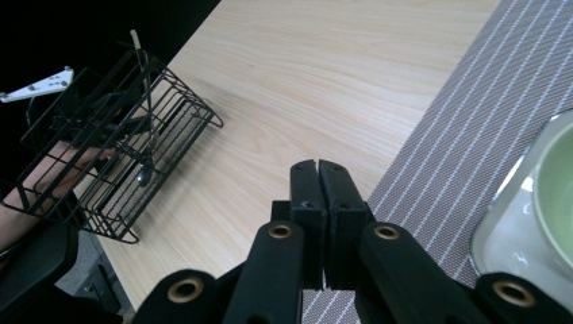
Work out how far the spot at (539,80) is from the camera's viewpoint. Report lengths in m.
Roughly 0.247 metres from the viewpoint.
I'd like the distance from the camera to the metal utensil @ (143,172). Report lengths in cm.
Roughly 39.1 centimetres.
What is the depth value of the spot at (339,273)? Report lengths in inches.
I'd estimate 3.2 inches.
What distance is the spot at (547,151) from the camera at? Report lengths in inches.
6.4 inches or so.
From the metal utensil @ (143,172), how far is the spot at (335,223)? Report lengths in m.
I'd say 0.374 metres.
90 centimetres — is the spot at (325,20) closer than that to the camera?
yes
